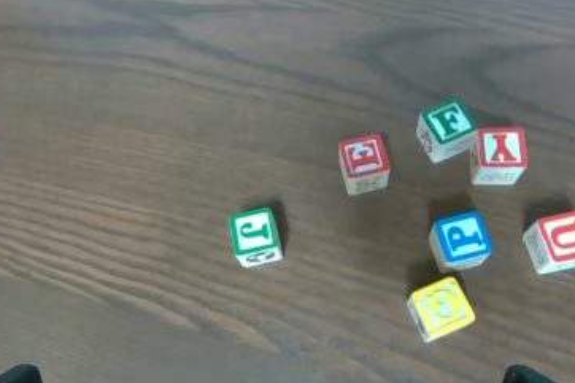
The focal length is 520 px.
the picture block seen at x=362, y=150 physical width: 33 millimetres
viewer distance to the picture block seen at x=362, y=150: 365 millimetres
